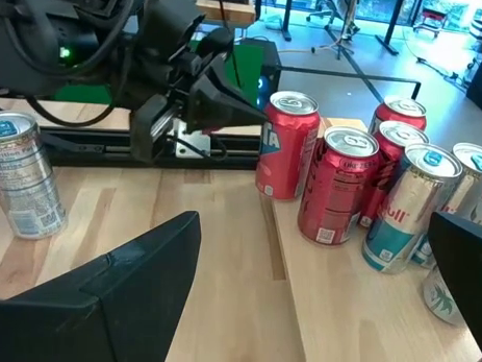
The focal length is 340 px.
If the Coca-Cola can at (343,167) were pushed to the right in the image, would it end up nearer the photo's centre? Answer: no
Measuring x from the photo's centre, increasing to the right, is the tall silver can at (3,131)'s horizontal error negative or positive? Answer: negative
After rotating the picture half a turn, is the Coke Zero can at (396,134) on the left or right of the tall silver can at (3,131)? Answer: left
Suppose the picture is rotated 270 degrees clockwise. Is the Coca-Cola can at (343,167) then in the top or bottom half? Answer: top
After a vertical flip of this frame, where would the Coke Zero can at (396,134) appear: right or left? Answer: right
